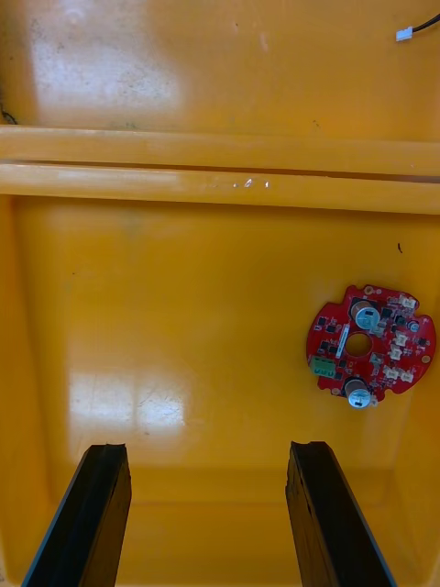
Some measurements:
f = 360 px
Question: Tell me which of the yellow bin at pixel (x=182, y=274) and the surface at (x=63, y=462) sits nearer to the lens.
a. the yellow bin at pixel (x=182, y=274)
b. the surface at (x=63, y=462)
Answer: a

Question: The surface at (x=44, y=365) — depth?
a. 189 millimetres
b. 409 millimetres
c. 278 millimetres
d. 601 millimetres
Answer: c

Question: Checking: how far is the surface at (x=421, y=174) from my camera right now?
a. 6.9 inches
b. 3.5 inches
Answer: a

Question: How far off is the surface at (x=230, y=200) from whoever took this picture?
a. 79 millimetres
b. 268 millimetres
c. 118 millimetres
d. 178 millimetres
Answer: d

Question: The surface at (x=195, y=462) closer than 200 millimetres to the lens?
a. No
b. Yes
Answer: a

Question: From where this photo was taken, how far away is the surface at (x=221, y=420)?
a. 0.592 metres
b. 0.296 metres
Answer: b

